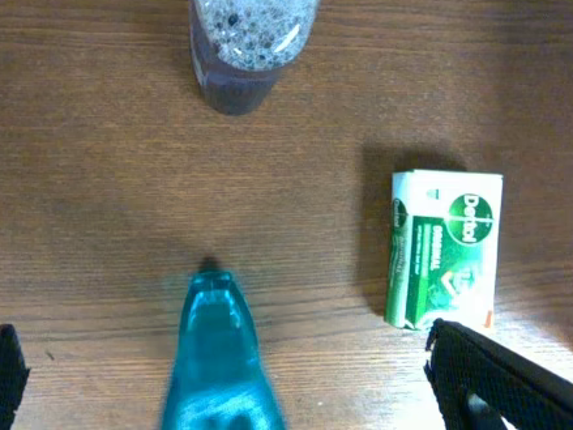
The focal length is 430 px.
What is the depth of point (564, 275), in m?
0.26
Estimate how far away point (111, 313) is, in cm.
23.9
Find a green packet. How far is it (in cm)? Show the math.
Position in the image: (445, 201)
Edges: (390, 247), (496, 253)
Apparent span = √((496 − 390)² + (253 − 247)²) = 106 px
Actual span ≈ 5.5 cm
Distance = focal length × actual span ÷ apparent span = 430 × 5.5 ÷ 106 = 22.3 cm
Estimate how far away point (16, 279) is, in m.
0.23
